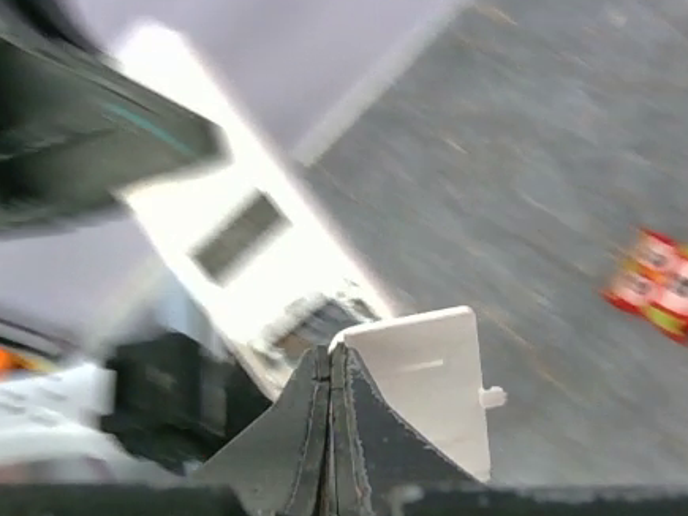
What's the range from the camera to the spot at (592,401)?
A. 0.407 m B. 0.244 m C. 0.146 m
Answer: A.
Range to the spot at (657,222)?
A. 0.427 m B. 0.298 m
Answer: A.
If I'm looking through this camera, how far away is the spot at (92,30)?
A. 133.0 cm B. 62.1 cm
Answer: B.
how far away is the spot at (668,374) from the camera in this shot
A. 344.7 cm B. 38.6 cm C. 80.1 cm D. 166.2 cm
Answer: B.
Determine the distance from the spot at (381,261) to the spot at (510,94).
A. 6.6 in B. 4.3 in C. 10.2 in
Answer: A.
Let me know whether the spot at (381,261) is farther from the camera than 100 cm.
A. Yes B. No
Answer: B.
